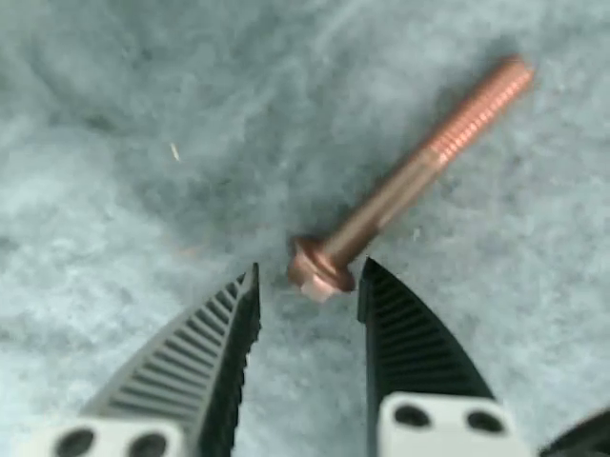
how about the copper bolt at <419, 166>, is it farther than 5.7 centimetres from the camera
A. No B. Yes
B. Yes
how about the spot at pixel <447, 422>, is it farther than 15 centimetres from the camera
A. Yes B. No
B. No
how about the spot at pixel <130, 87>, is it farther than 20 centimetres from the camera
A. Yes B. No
B. No
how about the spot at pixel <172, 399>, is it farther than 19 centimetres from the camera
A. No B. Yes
A. No
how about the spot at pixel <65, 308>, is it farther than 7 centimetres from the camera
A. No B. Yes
B. Yes
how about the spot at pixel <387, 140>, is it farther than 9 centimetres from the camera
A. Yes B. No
A. Yes
